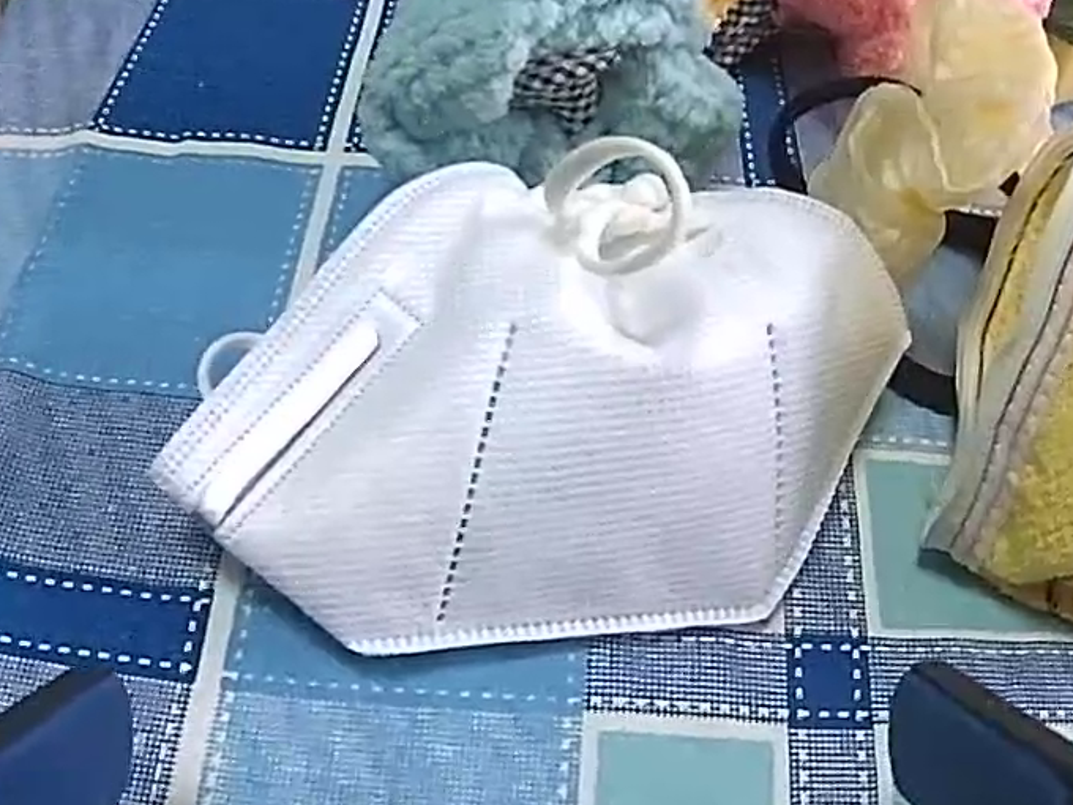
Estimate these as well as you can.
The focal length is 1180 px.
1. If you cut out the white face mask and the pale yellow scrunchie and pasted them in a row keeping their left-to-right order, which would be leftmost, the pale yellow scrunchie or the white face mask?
The white face mask.
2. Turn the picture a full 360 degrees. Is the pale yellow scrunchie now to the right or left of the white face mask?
Right.
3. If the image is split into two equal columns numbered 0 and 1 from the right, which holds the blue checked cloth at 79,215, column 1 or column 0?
Column 1.
